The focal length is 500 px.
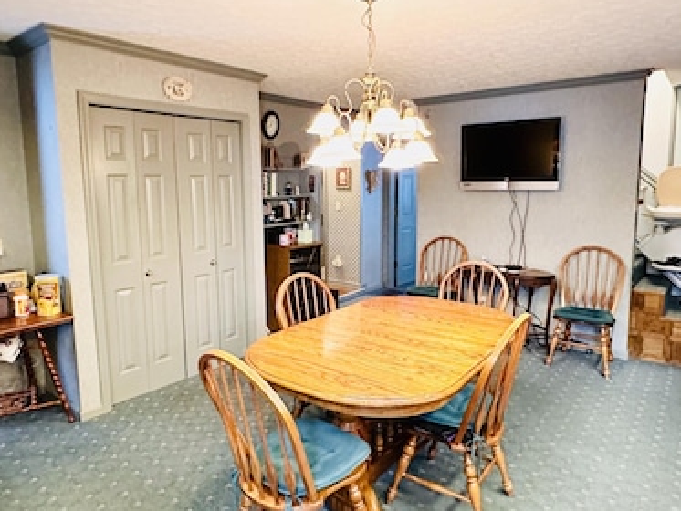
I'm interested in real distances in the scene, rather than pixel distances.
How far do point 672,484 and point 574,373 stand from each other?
4.65ft

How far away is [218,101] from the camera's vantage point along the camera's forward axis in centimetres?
368

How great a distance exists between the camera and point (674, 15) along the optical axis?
2503 mm

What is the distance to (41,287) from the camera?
121 inches

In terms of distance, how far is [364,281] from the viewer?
655 centimetres

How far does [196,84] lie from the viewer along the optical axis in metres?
3.52

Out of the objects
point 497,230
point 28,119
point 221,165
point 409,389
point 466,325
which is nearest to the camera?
point 409,389

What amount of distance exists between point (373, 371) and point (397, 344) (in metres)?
0.36

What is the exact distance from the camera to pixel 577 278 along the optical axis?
4.32m

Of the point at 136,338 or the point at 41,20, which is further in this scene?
the point at 136,338

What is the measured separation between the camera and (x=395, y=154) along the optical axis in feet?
7.73

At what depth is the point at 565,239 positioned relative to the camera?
434 centimetres

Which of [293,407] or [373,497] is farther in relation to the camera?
[293,407]

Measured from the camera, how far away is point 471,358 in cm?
215

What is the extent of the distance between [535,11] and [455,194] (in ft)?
8.12

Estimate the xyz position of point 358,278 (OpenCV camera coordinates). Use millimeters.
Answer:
(243, 285, 6469)

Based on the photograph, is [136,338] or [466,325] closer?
[466,325]

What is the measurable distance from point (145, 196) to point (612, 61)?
3415 mm

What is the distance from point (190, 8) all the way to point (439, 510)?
8.77 ft

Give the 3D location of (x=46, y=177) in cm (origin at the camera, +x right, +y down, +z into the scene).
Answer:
(-182, -49, 309)

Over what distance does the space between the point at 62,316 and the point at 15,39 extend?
170 cm

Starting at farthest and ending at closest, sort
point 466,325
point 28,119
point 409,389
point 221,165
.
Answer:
point 221,165, point 28,119, point 466,325, point 409,389

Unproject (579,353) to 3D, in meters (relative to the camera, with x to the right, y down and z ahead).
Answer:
(2.06, 0.83, 4.26)
